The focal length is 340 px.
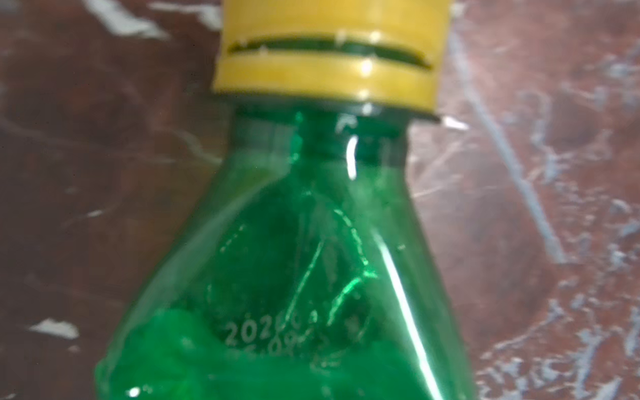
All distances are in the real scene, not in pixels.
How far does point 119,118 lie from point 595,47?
0.10 metres

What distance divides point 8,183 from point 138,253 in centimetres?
3.3

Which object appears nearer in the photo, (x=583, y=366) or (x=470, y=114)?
(x=470, y=114)

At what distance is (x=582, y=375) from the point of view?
10.7 centimetres

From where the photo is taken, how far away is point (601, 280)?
0.10 meters

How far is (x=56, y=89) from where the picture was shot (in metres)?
0.07

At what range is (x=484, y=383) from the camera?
102mm

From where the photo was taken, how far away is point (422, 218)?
0.09 m

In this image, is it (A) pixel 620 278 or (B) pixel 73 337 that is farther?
(A) pixel 620 278

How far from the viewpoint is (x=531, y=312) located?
99 mm

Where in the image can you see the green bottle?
(282, 348)

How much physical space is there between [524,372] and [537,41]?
80 millimetres

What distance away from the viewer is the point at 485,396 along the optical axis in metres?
0.10

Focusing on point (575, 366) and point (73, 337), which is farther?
point (575, 366)

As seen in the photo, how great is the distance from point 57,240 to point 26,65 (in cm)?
3.7

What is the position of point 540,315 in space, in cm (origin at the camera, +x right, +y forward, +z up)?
(5.8, 10.0, -2.9)

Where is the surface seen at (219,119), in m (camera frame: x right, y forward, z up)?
(-0.023, 0.075, 0.017)

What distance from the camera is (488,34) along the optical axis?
81 millimetres
